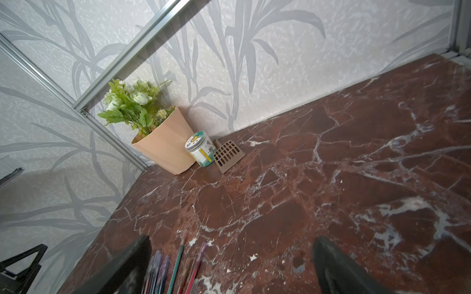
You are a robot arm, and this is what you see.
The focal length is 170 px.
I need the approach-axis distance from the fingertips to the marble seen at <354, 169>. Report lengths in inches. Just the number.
7.2
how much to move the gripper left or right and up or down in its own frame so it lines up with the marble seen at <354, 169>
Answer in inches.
8.4 right; 2.9 down
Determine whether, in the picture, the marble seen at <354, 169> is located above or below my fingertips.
above
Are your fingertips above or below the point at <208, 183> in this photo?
below
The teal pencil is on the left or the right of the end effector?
left
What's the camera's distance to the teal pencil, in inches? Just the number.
15.3
